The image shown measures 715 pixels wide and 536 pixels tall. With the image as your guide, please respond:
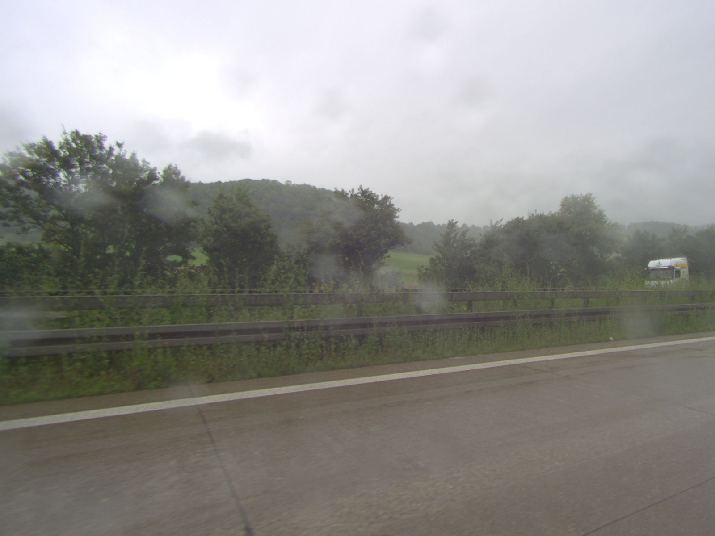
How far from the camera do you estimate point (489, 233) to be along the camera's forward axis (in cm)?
4390

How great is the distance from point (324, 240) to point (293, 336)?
973 inches

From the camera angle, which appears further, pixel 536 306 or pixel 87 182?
pixel 87 182

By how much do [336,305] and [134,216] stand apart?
75.0ft

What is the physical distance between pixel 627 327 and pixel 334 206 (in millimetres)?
24897

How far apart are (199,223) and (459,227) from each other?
21.0 metres

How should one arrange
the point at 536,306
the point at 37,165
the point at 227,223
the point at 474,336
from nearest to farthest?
the point at 474,336 → the point at 536,306 → the point at 37,165 → the point at 227,223

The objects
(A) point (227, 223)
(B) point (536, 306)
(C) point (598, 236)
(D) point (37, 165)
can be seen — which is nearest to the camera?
(B) point (536, 306)

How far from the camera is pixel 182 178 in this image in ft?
94.5

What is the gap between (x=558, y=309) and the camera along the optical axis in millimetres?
9989

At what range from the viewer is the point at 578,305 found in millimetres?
10596

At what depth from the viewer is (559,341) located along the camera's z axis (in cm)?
951

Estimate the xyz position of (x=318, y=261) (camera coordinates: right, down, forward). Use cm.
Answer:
(-286, -46, 3288)

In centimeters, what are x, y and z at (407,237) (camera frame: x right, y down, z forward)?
(399, -231, 3475)

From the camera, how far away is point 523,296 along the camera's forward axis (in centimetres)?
983

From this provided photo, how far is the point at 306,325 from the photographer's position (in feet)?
23.9

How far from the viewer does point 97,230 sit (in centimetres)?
2798

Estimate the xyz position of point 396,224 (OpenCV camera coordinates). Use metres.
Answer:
(3.04, -3.27, 34.27)

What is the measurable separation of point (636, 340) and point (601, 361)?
319 cm

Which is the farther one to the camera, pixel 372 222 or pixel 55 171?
pixel 372 222

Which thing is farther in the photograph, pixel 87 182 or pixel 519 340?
pixel 87 182

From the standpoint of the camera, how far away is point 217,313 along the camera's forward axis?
6854 millimetres

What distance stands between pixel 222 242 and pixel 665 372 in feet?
87.1
